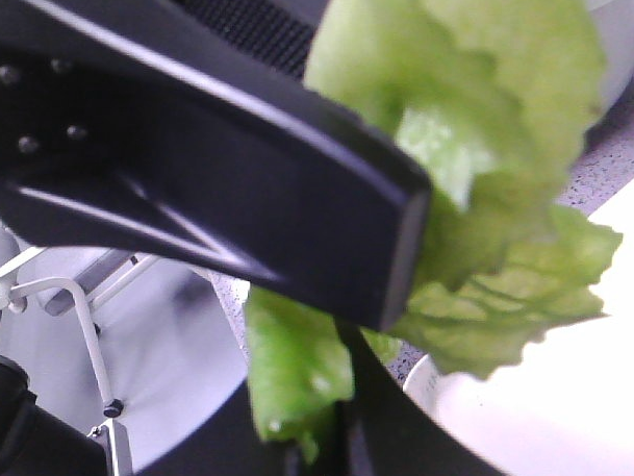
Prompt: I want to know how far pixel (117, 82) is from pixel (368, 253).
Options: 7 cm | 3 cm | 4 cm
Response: 4 cm

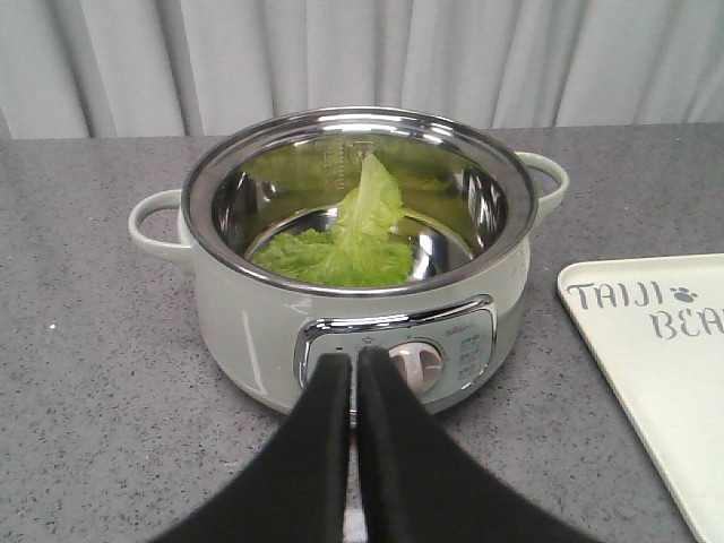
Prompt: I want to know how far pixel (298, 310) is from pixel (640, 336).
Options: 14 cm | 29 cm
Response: 29 cm

